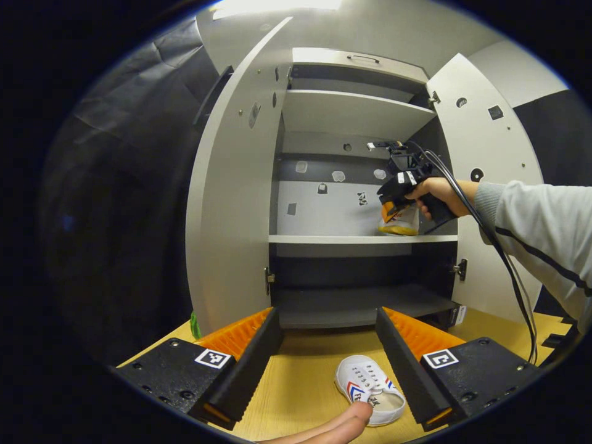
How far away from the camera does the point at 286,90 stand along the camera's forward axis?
0.447 meters

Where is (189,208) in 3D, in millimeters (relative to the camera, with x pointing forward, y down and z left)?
(132, -11, 81)

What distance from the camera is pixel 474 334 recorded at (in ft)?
0.873

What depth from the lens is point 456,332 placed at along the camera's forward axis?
312 mm

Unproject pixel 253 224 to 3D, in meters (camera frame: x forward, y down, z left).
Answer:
(0.276, 0.003, 0.062)

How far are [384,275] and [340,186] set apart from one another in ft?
1.312

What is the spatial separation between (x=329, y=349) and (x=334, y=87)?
37.13 inches

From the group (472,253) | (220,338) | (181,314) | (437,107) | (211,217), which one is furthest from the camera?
(181,314)

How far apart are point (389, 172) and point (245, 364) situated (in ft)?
2.573

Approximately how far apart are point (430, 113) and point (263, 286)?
0.704 meters

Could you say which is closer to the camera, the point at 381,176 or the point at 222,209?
the point at 222,209

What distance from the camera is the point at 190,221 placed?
0.131 m

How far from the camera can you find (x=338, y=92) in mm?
440

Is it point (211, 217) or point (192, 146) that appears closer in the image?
point (211, 217)

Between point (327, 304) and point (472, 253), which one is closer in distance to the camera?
point (472, 253)

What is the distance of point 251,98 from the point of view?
196mm

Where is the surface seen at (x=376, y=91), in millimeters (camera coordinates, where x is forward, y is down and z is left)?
(544, -569, -275)

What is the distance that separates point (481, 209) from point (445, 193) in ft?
0.251

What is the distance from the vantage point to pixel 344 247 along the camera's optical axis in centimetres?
64.4

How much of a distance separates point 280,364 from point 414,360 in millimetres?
383

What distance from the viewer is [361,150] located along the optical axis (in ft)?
2.253

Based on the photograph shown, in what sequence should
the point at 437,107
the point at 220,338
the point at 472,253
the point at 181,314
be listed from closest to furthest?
the point at 220,338 → the point at 472,253 → the point at 437,107 → the point at 181,314

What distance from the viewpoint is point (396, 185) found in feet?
1.083
